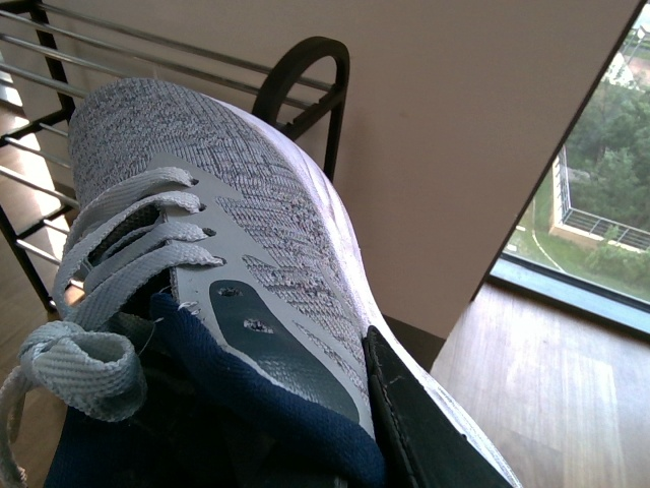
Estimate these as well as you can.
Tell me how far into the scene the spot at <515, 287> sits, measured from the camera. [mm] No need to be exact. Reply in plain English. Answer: That's 1178 millimeters.
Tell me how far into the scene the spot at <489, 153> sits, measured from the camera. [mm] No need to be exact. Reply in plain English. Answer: That's 416 millimeters.
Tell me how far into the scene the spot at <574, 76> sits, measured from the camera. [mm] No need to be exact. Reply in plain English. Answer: That's 349 millimeters.
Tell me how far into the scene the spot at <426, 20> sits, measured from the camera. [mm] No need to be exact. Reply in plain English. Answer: That's 365 millimeters.
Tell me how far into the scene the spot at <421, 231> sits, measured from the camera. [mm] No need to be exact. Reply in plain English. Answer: That's 502 millimeters.
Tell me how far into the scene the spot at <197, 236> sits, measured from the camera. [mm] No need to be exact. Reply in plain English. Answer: That's 89 millimeters.
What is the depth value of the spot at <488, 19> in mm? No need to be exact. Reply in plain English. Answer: About 348 millimeters from the camera.
